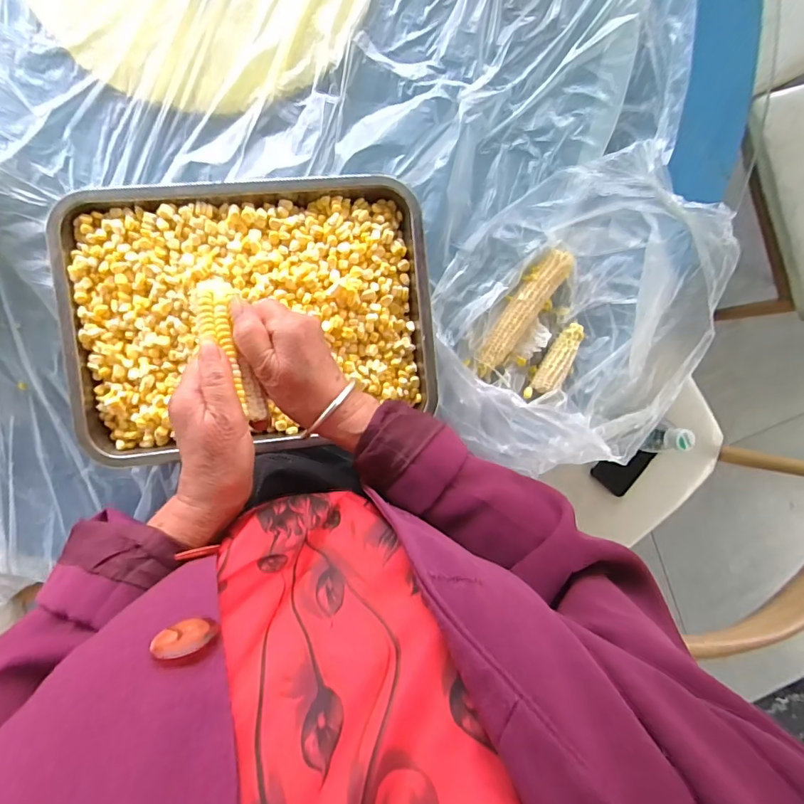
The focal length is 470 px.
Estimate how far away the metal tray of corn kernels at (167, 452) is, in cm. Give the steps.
Endpoints: (58, 319), (431, 319)
Real size ~ 38.3 cm
Size in pixels = 431 - 58 = 373 px
Depth = focal length * real size / size in pixels = 470 * 38.3 / 373 = 48.3 cm
